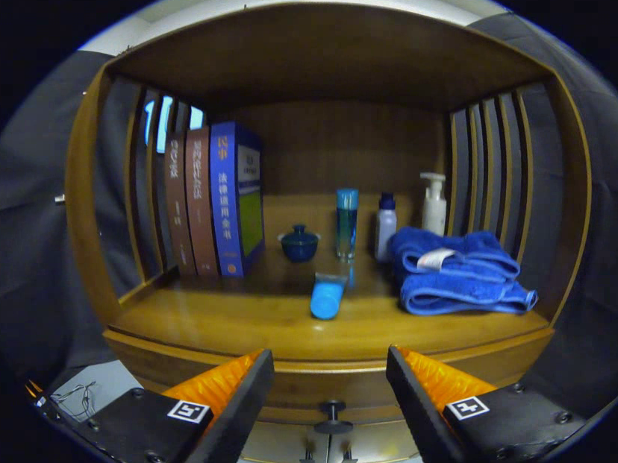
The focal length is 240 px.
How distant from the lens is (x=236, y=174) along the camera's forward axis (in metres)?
0.360

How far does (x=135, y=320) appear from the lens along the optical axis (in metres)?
0.225

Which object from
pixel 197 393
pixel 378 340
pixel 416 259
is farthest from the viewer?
pixel 416 259

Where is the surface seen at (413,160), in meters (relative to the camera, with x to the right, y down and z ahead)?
(0.225, -0.185, 0.483)

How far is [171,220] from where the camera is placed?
36.3 cm

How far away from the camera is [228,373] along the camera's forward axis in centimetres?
10.1

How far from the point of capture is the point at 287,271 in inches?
15.88

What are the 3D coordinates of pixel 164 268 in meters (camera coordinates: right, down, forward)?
(-0.246, 0.063, 0.358)

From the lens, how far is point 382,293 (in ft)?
1.010

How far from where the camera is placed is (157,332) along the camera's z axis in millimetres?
212

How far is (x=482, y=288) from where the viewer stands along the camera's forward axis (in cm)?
21.4

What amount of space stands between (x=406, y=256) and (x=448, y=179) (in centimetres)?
31.6

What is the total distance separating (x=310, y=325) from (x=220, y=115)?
21.67 inches

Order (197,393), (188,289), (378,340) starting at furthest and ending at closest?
1. (188,289)
2. (378,340)
3. (197,393)

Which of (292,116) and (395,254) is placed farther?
(292,116)

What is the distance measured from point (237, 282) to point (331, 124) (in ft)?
1.342

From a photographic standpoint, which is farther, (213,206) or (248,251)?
(248,251)

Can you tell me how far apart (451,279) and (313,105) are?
1.577 ft

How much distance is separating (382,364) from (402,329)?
0.066m

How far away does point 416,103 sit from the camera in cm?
41.9

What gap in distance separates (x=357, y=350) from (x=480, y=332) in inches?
5.44

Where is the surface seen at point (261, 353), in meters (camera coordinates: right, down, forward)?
(-0.030, 0.083, 0.128)
